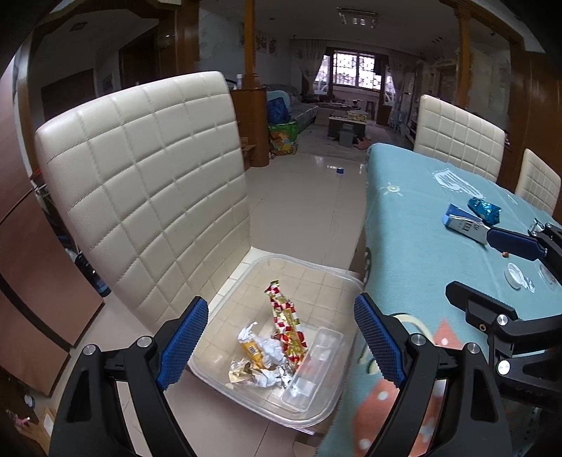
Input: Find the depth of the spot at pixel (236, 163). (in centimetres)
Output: 45.9 centimeters
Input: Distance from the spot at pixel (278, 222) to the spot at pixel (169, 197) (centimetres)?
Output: 121.1 centimeters
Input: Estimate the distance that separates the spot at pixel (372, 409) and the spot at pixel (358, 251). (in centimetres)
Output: 68.3 centimeters
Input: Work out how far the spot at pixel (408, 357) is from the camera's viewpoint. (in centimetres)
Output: 6.3 centimeters
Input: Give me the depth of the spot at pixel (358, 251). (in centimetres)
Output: 75.3 centimeters
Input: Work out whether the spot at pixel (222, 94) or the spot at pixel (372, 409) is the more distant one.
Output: the spot at pixel (222, 94)
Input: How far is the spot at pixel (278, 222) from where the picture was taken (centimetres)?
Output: 152.7 centimeters
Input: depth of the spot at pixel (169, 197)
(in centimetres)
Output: 32.9 centimeters
